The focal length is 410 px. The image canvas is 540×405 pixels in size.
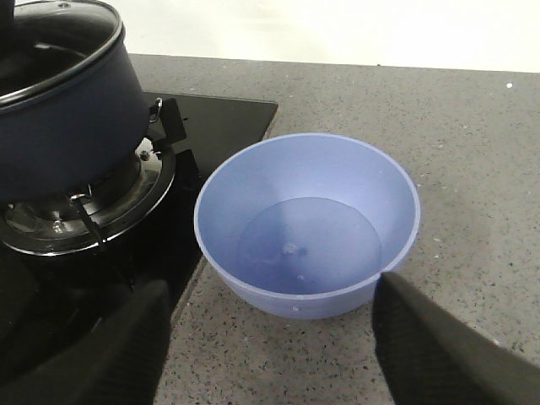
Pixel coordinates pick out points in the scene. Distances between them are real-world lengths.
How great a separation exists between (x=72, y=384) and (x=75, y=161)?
26.6 centimetres

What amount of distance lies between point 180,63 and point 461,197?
1.331ft

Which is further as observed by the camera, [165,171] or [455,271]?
[165,171]

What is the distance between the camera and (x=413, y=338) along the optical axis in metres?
0.089

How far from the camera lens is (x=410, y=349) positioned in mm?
90

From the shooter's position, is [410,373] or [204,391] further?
[204,391]

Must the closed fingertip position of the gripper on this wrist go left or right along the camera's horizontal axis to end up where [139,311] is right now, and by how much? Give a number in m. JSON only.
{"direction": "left", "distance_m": 0.030}

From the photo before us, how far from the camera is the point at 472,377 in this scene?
0.066m

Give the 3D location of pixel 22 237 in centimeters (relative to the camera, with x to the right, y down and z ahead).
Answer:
(-21.6, 3.8, 35.8)

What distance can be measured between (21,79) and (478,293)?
1.103 ft

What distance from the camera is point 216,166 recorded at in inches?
16.29

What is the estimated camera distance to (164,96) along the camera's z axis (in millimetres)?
514

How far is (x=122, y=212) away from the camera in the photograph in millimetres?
367

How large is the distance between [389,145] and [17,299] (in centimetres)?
35.2

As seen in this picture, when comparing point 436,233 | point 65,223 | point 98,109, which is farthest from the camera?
point 65,223

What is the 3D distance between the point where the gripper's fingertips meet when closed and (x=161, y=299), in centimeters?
3.2

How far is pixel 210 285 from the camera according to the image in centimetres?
32.1

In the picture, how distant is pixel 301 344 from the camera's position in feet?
0.918

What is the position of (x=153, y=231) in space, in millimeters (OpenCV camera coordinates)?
(-104, 33, 361)

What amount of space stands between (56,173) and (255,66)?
1.047 ft

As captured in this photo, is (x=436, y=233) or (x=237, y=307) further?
(x=436, y=233)

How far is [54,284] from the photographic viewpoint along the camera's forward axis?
1.085 ft

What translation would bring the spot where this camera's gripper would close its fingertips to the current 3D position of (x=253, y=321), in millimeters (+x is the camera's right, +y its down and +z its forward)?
(-15, 59, 178)

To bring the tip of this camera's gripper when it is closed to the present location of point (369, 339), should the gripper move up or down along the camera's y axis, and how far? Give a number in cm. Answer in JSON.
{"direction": "down", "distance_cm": 6.5}

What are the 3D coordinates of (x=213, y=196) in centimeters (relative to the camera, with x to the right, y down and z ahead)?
(-4.3, 0.2, 29.8)

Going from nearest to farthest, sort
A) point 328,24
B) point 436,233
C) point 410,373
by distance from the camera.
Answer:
point 410,373, point 436,233, point 328,24

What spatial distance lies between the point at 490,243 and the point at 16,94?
1.132 feet
